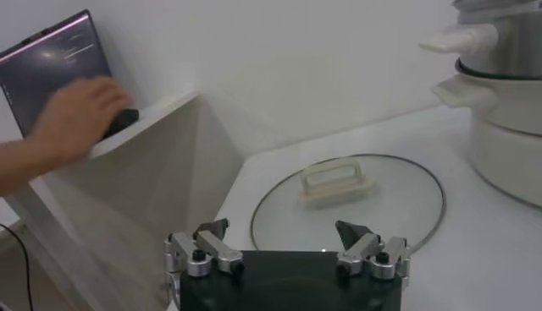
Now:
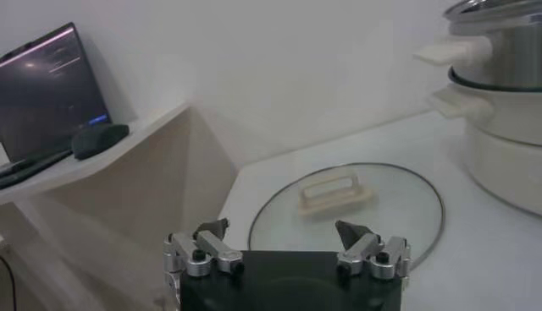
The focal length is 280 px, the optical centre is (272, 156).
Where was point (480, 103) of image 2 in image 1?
[485, 92]
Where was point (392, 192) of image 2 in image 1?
[395, 182]
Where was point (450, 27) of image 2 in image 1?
[458, 16]
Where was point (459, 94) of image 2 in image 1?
[465, 83]
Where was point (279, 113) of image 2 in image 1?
[286, 104]
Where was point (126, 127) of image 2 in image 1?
[136, 112]
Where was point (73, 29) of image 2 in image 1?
[88, 16]
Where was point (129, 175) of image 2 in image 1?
[138, 161]
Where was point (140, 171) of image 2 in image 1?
[148, 158]
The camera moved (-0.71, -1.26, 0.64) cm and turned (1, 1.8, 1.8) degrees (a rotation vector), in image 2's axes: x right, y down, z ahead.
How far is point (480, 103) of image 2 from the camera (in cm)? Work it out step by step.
Match in image 1: (485, 92)
Lens distortion: small
Corrected for the turn = (485, 92) rotated by (-1, -1.8, -1.8) degrees = (469, 92)
Disparity in x = 469 - 480 = -11 px
Pixels from centre = 469 - 272 = 197 px
Depth = (focal length * move right - pixels from centre * move ahead) / disparity = (280 * (-0.71) - 197 * 0.64) / (-11) = (-198.8 - 126.08) / (-11) = -324.88 / (-11) = 29.5 cm
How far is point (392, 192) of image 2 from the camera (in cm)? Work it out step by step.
Match in image 1: (395, 182)
Lens distortion: small
Corrected for the turn = (395, 182) rotated by (-1, -1.8, -1.8) degrees = (386, 183)
Disparity in y = 183 - 192 = -9 px, too small to triangulate
Estimated depth ≈ 41.3 cm
